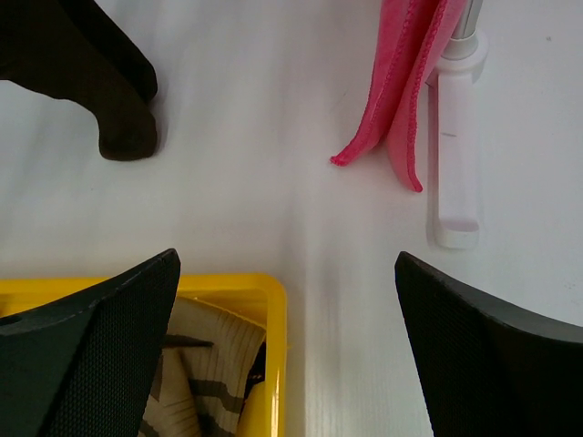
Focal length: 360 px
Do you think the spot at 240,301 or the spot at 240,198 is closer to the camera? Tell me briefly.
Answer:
I'd say the spot at 240,301.
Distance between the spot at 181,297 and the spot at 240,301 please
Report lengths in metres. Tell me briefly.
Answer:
That's roughly 0.045 meters.
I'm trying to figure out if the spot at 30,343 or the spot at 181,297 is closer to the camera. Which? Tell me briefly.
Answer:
That's the spot at 30,343.
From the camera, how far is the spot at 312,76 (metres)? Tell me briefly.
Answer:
About 0.367 meters.
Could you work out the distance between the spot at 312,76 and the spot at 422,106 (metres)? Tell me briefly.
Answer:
They're about 0.114 meters apart.
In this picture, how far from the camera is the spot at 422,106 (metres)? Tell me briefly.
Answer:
0.333 meters.
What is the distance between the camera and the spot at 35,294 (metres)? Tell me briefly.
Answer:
That's 0.294 meters.
